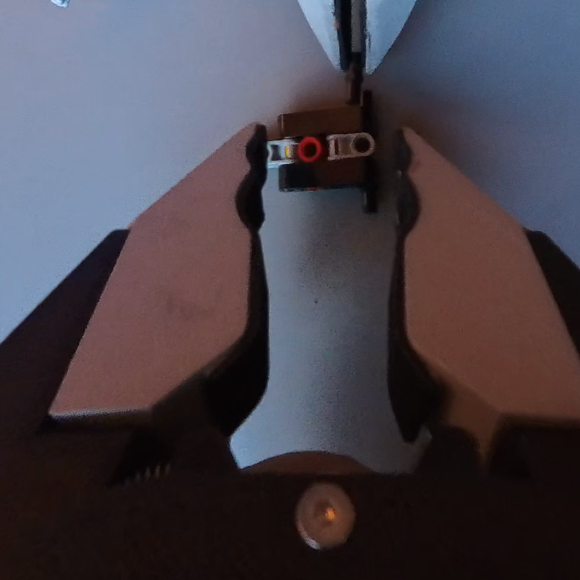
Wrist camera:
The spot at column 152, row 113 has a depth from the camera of 161 mm.
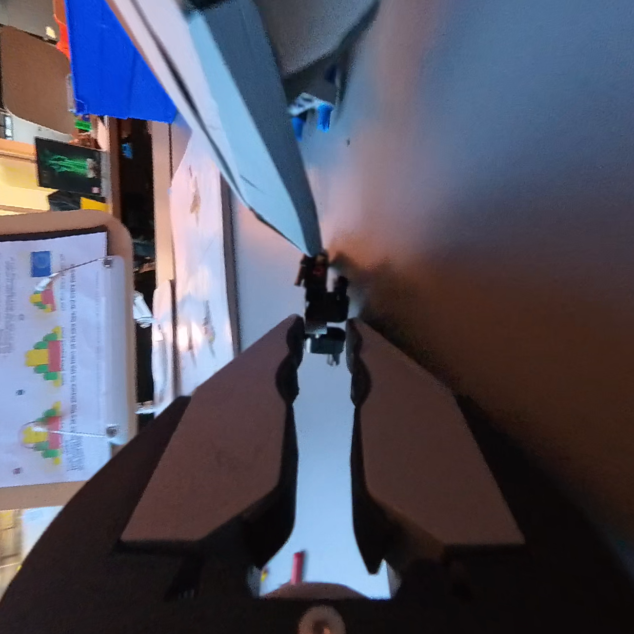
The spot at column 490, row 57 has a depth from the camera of 106 mm.
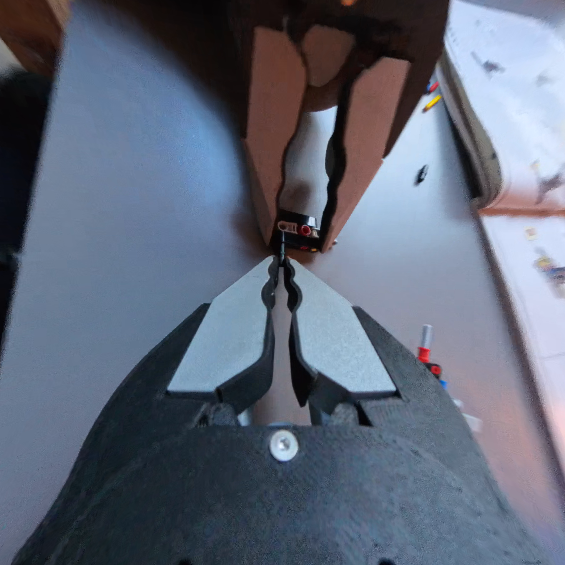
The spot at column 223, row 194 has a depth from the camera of 168 mm.
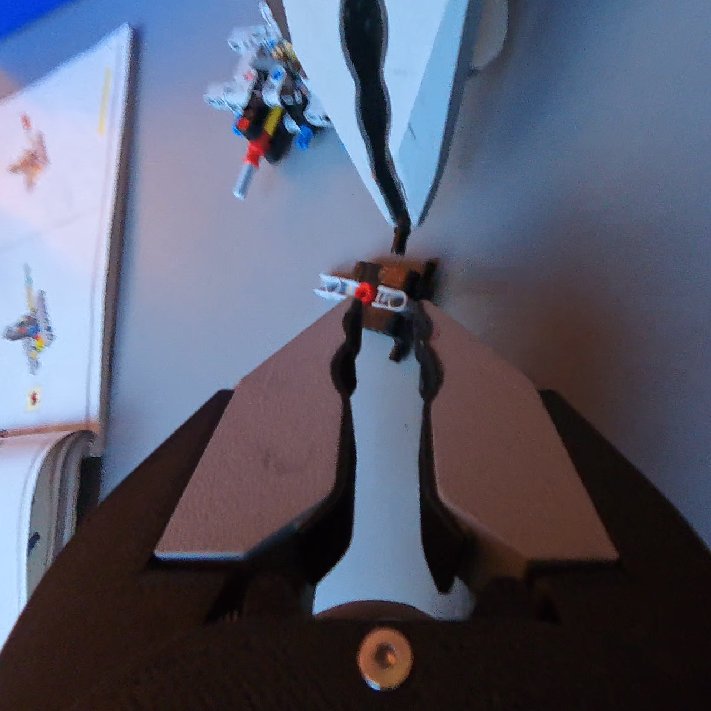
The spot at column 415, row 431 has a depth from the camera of 159 mm.
